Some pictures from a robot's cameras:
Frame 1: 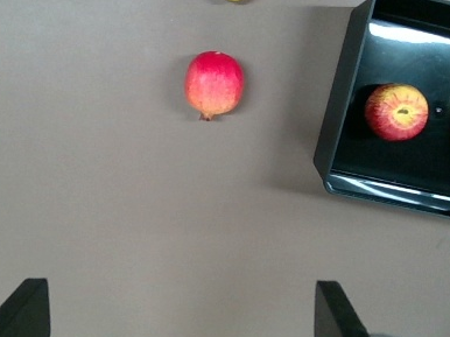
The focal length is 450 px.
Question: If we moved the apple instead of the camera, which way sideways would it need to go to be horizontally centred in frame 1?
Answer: left

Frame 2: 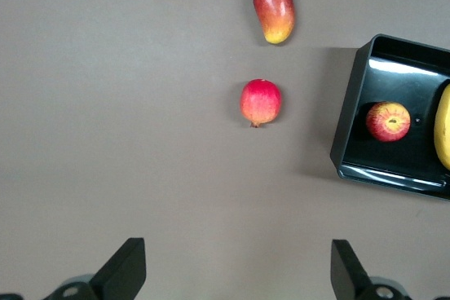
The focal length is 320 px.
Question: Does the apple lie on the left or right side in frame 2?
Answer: right

